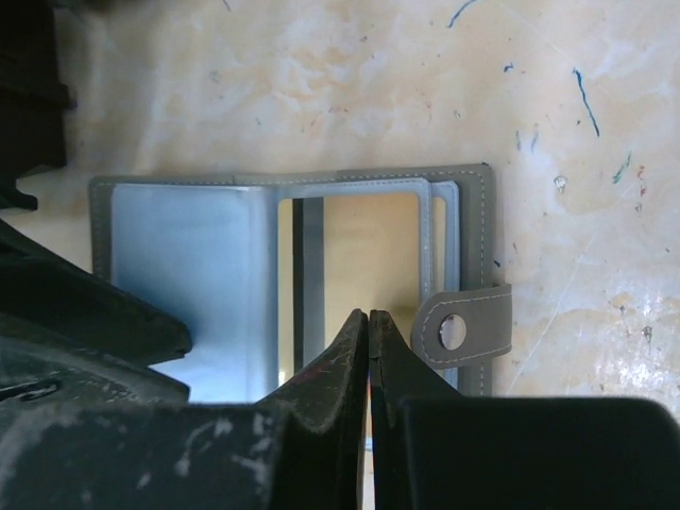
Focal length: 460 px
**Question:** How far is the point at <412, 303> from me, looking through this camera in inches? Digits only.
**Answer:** 6.2

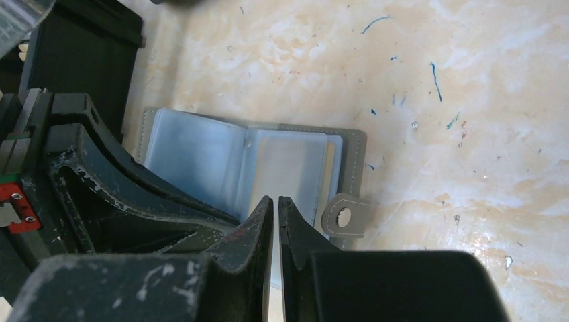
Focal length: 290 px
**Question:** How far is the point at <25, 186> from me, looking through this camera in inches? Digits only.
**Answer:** 3.3

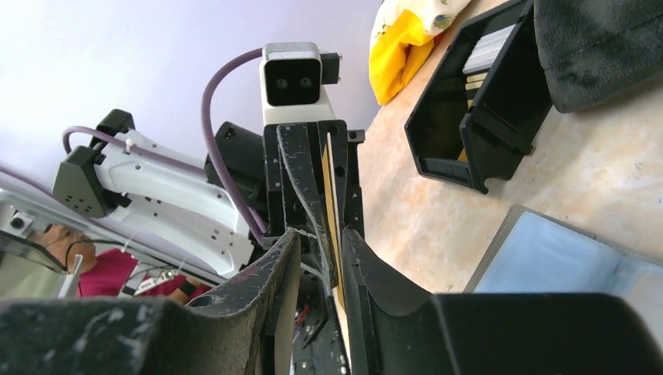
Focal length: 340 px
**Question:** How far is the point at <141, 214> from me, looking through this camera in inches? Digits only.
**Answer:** 17.7

